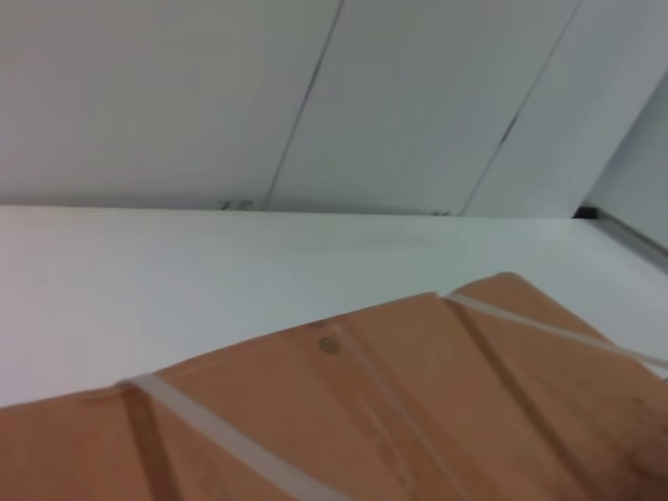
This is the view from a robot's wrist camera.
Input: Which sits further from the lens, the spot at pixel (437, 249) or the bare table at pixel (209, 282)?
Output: The spot at pixel (437, 249) sits farther back.
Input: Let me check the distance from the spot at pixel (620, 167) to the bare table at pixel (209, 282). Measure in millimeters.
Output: They're about 952 mm apart.
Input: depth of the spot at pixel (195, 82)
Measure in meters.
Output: Its depth is about 0.529 m.
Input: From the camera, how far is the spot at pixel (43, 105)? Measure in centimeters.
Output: I'd estimate 46.6 cm.
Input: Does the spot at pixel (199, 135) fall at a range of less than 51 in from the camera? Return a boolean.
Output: true
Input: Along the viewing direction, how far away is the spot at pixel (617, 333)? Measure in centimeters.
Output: It's 71.7 cm away.
